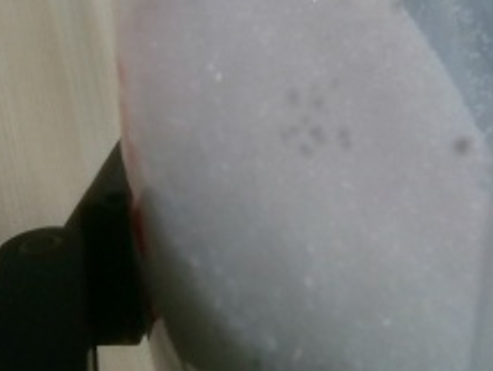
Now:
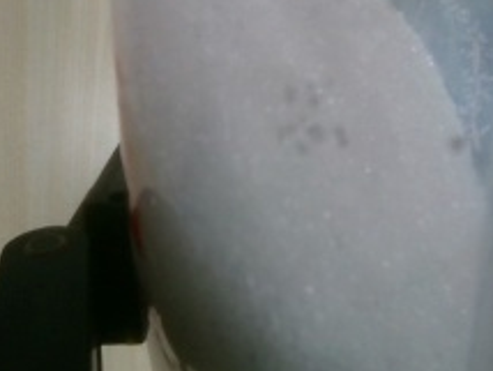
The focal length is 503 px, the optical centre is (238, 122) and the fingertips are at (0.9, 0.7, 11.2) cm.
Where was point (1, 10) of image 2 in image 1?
[40, 74]
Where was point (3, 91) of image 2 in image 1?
[59, 149]
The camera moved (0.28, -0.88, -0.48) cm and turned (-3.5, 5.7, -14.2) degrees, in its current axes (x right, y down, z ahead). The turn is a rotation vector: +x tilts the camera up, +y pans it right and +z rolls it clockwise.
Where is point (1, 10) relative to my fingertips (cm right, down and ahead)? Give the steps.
Match in image 1: (40, 74)
Lens distortion: small
With the camera's turn undone = (40, 74) rotated by (3.5, -5.7, 14.2) degrees = (1, -16)
Disparity in y = -16 - 10 = -26 px
Pixels from centre = -16 - 122 = -138 px
Depth = (focal length × move down - pixels from centre × move ahead) / disparity = (503 × (-0.88) - (-138) × (-0.48)) / (-26) = (-442.64 - 66.24) / (-26) = -508.88 / (-26) = 19.6 cm
Right of the camera = (x - centre x) × depth / focal length = (1 - 238) × 19.6 / 503 = -9.2 cm
Down from the camera = (y - centre y) × depth / focal length = (10 - 122) × 19.6 / 503 = -4.4 cm
Offset = (right, down, depth) - fingertips = (-9.2, -4.4, 19.6) - (0.9, 0.7, 11.2) = (-10.1, -5.1, 8.4) cm
Between the fingers? no
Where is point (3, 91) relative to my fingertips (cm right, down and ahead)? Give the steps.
Match in image 1: (59, 149)
Lens distortion: small
With the camera's turn undone = (59, 149) rotated by (3.5, -5.7, 14.2) degrees = (3, 66)
Disparity in y = 66 - 91 = -25 px
Pixels from centre = 66 - 122 = -56 px
Depth = (focal length × move down - pixels from centre × move ahead) / disparity = (503 × (-0.88) - (-56) × (-0.48)) / (-25) = (-442.64 - 26.88) / (-25) = -469.52 / (-25) = 18.8 cm
Right of the camera = (x - centre x) × depth / focal length = (3 - 238) × 18.8 / 503 = -8.8 cm
Down from the camera = (y - centre y) × depth / focal length = (91 - 122) × 18.8 / 503 = -1.2 cm
Offset = (right, down, depth) - fingertips = (-8.8, -1.2, 18.8) - (0.9, 0.7, 11.2) = (-9.7, -1.9, 7.6) cm
Between the fingers? no
